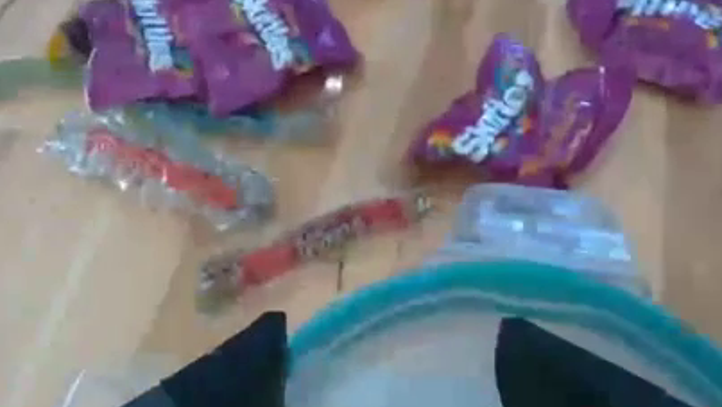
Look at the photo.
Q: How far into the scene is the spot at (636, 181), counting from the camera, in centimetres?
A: The depth is 21.5 centimetres.
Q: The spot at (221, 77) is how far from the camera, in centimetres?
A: 25.3 centimetres from the camera.
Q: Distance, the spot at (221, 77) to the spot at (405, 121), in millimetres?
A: About 82 millimetres, straight-line.
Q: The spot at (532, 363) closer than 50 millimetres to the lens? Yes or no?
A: no
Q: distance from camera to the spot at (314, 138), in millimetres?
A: 240 millimetres.
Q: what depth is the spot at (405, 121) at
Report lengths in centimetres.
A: About 24.0 centimetres from the camera.
